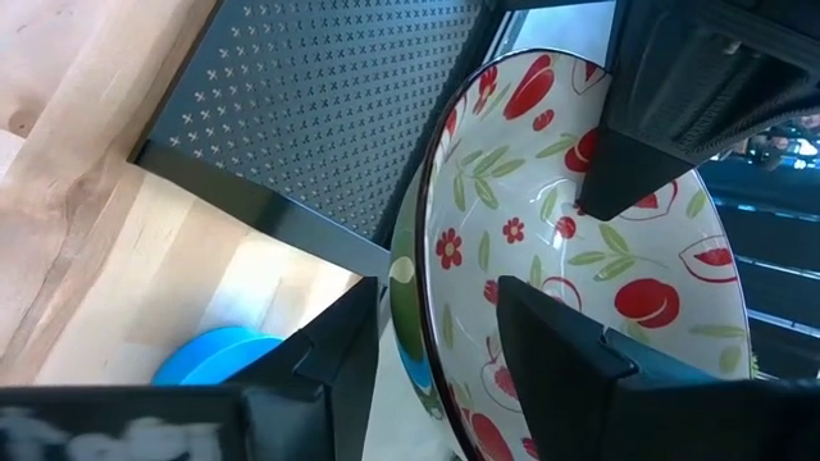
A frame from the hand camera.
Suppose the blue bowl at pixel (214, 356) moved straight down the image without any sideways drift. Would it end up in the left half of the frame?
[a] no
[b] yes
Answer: [b]
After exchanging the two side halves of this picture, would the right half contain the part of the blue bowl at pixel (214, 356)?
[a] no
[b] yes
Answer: [b]
